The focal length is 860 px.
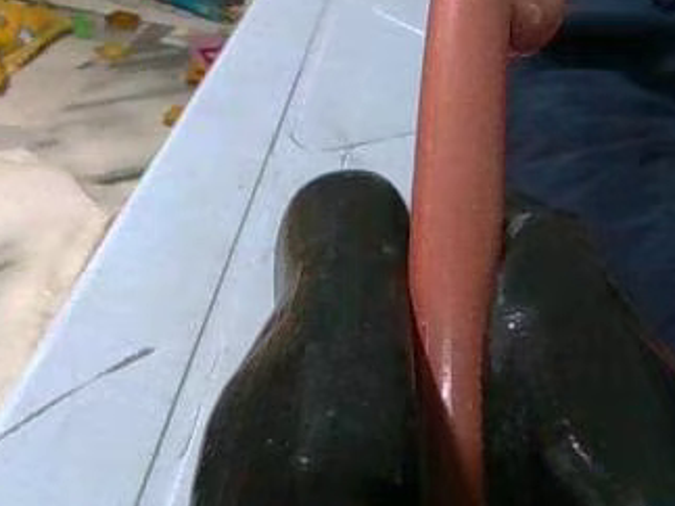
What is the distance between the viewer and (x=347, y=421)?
0.195 feet

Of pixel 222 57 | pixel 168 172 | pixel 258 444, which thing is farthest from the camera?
pixel 222 57

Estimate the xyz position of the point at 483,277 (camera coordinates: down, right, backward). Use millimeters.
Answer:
(2, 12, -72)

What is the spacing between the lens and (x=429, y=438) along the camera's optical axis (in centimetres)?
7.1

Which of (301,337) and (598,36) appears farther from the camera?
(598,36)

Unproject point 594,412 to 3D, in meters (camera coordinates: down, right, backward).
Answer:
(0.011, 0.018, -0.059)

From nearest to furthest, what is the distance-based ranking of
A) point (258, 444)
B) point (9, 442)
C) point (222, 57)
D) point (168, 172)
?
point (258, 444)
point (9, 442)
point (168, 172)
point (222, 57)

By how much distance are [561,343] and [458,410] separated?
1.2cm

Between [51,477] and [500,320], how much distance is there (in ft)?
0.357

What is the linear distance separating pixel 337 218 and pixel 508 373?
0.024 m

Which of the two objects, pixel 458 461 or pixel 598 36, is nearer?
pixel 458 461

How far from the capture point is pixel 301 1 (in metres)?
0.381

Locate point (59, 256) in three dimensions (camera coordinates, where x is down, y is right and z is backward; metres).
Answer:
(0.003, -0.458, -1.426)

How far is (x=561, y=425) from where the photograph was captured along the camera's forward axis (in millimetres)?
60

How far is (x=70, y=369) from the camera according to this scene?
172 millimetres

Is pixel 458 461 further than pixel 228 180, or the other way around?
pixel 228 180

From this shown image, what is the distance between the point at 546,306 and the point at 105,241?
0.161m

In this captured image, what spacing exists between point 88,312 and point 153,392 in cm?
2.8

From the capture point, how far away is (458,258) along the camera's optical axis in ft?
0.239

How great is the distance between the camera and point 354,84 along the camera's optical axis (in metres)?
0.311

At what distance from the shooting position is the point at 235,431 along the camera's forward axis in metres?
0.063

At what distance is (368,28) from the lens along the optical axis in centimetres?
36.3

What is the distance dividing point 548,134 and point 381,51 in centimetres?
10.8
